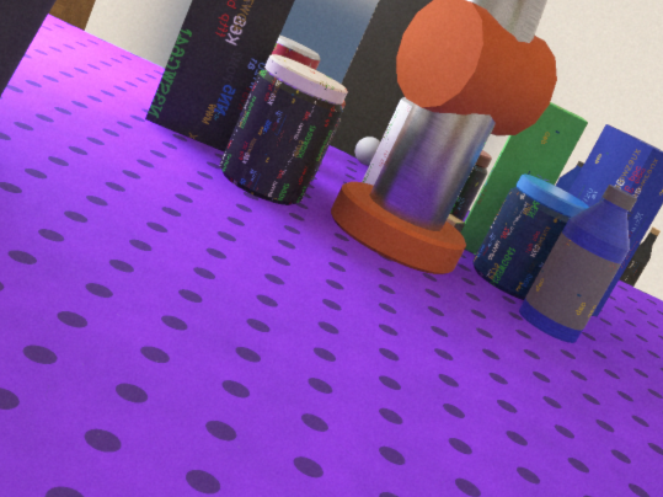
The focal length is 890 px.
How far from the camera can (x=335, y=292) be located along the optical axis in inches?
27.36

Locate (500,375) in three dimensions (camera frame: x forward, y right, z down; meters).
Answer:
(0.684, 0.131, 0.099)

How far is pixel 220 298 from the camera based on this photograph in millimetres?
587

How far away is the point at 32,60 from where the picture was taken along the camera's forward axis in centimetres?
94.6

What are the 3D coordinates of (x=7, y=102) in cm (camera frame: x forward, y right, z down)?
(77.5, -27.8, -12.5)

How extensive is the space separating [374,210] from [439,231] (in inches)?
3.20

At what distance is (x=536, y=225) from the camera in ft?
2.946

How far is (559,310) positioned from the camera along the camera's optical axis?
842mm

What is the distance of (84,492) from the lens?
0.353 m

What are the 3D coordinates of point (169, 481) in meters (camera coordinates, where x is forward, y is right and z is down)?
(0.382, -0.069, 0.100)

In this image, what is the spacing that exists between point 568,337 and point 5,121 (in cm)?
54.4

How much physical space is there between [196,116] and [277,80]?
0.145 metres

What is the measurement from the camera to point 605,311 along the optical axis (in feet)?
3.451

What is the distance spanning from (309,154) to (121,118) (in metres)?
0.199

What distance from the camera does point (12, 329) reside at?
44.1cm

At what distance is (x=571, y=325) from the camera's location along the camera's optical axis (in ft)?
2.777

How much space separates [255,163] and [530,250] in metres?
0.297
